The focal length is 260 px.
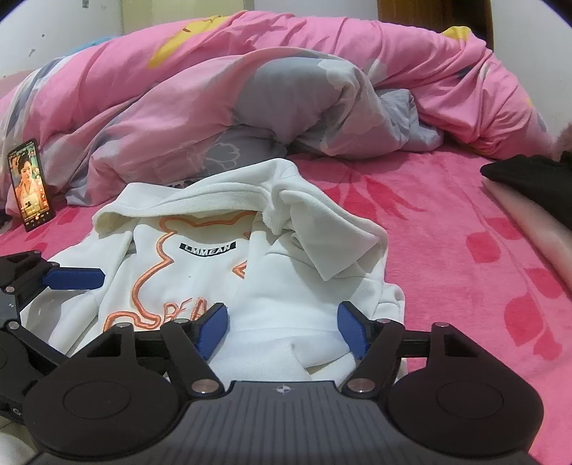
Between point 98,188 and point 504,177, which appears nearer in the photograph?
point 504,177

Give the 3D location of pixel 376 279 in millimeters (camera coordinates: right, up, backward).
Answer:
(56, -21, -155)

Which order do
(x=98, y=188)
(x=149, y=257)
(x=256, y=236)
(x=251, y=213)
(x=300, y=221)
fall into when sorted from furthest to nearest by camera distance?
1. (x=98, y=188)
2. (x=251, y=213)
3. (x=256, y=236)
4. (x=149, y=257)
5. (x=300, y=221)

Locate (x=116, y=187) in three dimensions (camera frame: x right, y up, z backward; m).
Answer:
(-0.251, 0.087, -0.339)

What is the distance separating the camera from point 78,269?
6.47 inches

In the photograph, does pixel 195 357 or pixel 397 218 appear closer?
pixel 195 357

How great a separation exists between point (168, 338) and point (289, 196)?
0.094 m

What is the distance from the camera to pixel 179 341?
7.8 cm

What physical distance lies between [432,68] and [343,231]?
41.7 centimetres

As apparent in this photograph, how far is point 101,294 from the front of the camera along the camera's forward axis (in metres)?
0.173

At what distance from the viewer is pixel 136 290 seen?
0.169 metres

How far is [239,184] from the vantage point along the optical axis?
19.9 centimetres

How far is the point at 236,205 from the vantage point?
0.668 ft

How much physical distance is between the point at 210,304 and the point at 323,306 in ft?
0.232

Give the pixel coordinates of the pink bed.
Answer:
[447, 229]

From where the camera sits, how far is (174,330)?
8.5cm

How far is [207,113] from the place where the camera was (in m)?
0.283

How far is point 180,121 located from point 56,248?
23.5 cm
